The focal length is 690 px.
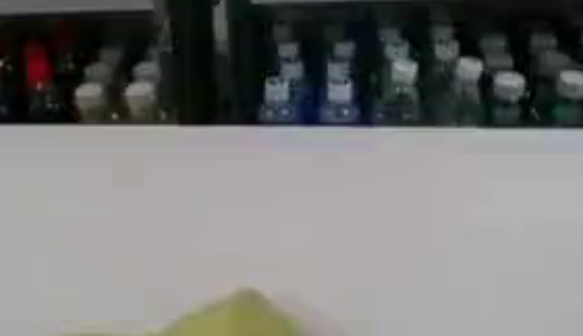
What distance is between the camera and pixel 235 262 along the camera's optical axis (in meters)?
0.278

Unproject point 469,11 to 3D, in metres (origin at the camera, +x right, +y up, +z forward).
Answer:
(0.261, 0.227, 1.062)

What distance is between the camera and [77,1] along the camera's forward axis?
84.3 cm

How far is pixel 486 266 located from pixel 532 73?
0.753 metres

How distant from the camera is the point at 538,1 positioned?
106.6 centimetres

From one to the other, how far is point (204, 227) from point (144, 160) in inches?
2.64

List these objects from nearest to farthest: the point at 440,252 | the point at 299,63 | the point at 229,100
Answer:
1. the point at 440,252
2. the point at 229,100
3. the point at 299,63

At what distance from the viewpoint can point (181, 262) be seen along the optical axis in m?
0.278

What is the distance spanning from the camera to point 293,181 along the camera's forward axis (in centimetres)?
33.0

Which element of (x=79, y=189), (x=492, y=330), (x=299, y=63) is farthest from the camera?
(x=299, y=63)

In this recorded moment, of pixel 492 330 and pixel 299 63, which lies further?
pixel 299 63

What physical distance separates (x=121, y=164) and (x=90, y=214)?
0.043m

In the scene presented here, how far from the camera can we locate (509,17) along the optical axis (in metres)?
1.070

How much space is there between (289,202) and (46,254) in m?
0.109

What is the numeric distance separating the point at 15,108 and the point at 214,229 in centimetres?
72.2

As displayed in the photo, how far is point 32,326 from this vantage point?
24.7cm

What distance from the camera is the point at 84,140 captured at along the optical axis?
36.7 centimetres

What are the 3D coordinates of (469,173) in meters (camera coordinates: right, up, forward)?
(0.084, -0.003, 0.333)

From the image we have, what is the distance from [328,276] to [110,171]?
133 millimetres

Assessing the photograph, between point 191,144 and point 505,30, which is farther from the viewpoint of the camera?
point 505,30

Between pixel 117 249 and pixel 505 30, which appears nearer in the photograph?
pixel 117 249

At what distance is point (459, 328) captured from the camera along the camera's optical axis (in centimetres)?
24.5

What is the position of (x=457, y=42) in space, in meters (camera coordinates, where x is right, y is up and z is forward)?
(0.223, 0.166, 0.971)
